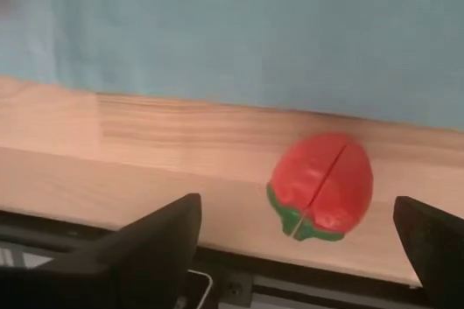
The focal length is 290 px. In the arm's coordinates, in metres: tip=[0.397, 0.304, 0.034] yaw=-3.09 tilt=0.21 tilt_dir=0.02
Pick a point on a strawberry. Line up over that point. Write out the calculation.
Strawberry: at (321, 186)
Going straight down, the gripper lands at: (303, 204)
Gap right in the image ≈ 0.006 m
Gap up in the image ≈ 0.009 m
Image right, in the arm's axes = (cos(yaw), sin(yaw)) = (cos(-3.09), sin(-3.09)) = (-0.999, -0.052)
Image up, in the arm's axes = (-sin(yaw), cos(yaw)) = (0.052, -0.999)
Move = gap right × image right + gap up × image up = 0.006 × (-0.999, -0.052) + 0.009 × (0.052, -0.999) = (-0.006, -0.009) m
Goal = tip + move = (0.397, 0.304) + (-0.006, -0.009) = (0.391, 0.295) m
Length of the move = √((-0.006)² + (-0.009)²) = 0.011 m
Lined up to begin with (within 0.02 m)? 0.011 < 0.02, so yes
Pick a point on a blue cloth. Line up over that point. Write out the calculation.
Blue cloth: at (284, 52)
Going straight down, the gripper lands at: (303, 204)
Gap right in the image ≈ -0.015 m
Gap up in the image ≈ 0.055 m
Image right, in the arm's axes = (cos(yaw), sin(yaw)) = (cos(-3.09), sin(-3.09)) = (-0.999, -0.052)
Image up, in the arm's axes = (-sin(yaw), cos(yaw)) = (0.052, -0.999)
Move = gap right × image right + gap up × image up = -0.015 × (-0.999, -0.052) + 0.055 × (0.052, -0.999) = (0.018, -0.054) m
Goal = tip + move = (0.397, 0.304) + (0.018, -0.054) = (0.415, 0.250) m
Length of the move = √(0.018² + (-0.054)²) = 0.057 m
Lined up to begin with (within 0.02 m)? 0.057 ≥ 0.02, so no
